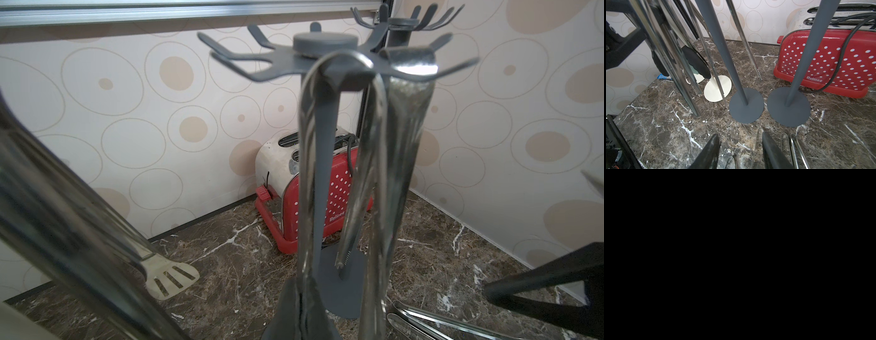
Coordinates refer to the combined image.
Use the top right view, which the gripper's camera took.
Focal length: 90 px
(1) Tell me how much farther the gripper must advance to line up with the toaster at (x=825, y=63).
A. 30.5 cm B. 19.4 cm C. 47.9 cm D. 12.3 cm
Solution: B
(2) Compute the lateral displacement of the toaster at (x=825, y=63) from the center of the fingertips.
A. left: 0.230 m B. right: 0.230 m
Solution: B
